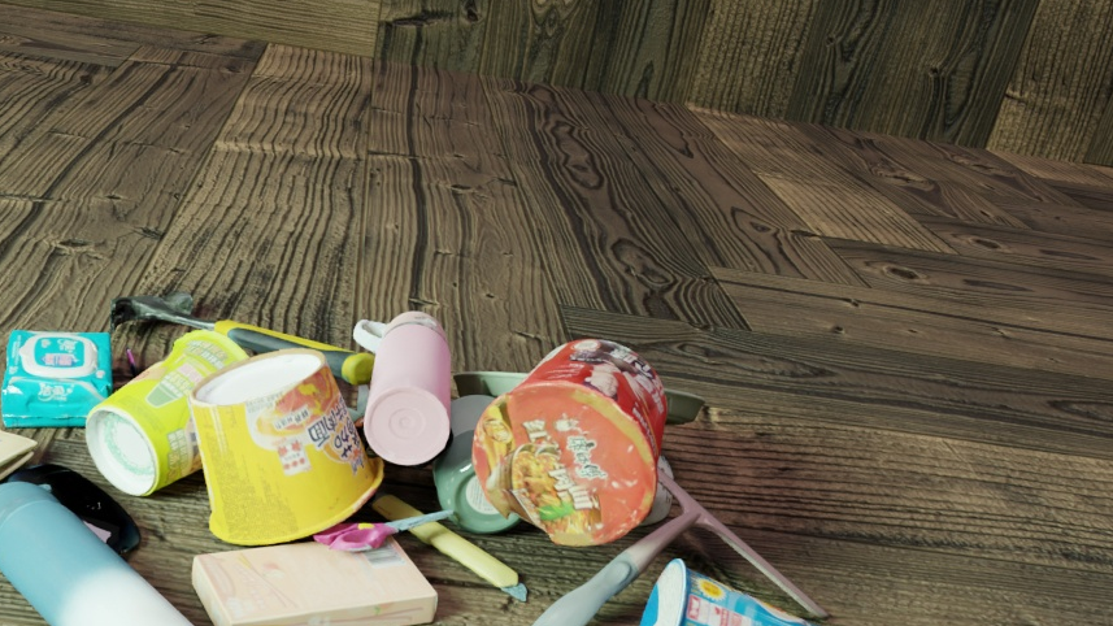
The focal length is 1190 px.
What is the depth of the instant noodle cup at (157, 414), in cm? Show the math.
Edges: (101, 475), (248, 355)
Actual size across the view ≈ 15.4 cm
Size in pixels = sqrt((248 - 101)^2 + (475 - 355)^2) = 190 px
Depth = focal length * actual size / size in pixels = 1190 * 15.4 / 190 = 96.5 cm
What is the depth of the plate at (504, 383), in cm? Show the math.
Edges: (454, 382), (701, 410)
Actual size across the view ≈ 22.8 cm
Size in pixels = sqrt((701 - 454)^2 + (410 - 382)^2) = 249 px
Depth = focal length * actual size / size in pixels = 1190 * 22.8 / 249 = 109.0 cm
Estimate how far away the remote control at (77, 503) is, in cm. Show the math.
Edges: (19, 469), (139, 545)
Actual size across the view ≈ 10.8 cm
Size in pixels = sqrt((139 - 19)^2 + (545 - 469)^2) = 142 px
Depth = focal length * actual size / size in pixels = 1190 * 10.8 / 142 = 90.5 cm
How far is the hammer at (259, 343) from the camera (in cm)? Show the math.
Edges: (113, 301), (373, 366)
Actual size across the view ≈ 25.6 cm
Size in pixels = sqrt((373 - 113)^2 + (366 - 301)^2) = 268 px
Depth = focal length * actual size / size in pixels = 1190 * 25.6 / 268 = 113.7 cm
